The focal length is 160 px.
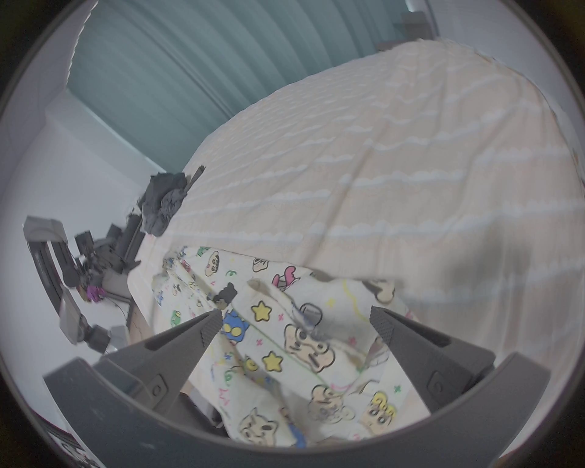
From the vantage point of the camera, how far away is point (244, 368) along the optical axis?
156mm

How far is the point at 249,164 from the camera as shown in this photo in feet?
1.393

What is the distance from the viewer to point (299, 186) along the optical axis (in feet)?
0.890

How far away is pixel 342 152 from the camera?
257 mm

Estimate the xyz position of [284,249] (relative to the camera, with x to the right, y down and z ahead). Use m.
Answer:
(-0.010, 0.023, 0.225)

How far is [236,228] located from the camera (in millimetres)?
306

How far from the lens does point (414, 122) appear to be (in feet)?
0.651

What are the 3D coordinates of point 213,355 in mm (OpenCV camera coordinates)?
(-104, 160, 163)

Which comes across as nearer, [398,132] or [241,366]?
[241,366]

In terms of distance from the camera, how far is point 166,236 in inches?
21.80

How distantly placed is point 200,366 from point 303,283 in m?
0.225

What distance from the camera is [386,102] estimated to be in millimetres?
248

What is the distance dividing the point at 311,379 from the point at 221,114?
187.5 centimetres

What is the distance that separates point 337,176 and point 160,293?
19.18 inches

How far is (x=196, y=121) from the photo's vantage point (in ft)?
4.299

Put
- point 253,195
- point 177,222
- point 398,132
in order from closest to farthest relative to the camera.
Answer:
point 398,132 → point 253,195 → point 177,222

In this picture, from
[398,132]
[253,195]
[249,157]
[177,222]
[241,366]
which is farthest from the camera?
[177,222]

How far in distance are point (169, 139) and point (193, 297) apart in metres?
2.234

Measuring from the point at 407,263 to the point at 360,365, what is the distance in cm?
11.0

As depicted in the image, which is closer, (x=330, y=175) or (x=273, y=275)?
(x=273, y=275)

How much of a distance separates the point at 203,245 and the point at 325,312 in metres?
0.325

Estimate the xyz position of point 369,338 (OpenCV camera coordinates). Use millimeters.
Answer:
(66, 89, 111)

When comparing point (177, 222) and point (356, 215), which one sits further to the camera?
point (177, 222)
